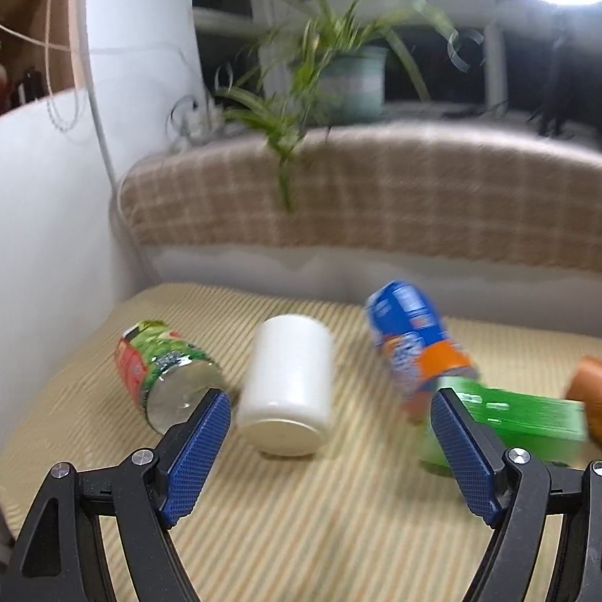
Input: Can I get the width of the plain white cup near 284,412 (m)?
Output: roughly 0.063 m
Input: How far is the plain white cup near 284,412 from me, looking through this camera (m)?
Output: roughly 0.196 m
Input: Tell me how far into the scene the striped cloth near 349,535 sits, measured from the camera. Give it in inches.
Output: roughly 7.0 in
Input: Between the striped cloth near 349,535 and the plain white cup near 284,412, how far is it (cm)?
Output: roughly 10.1 cm
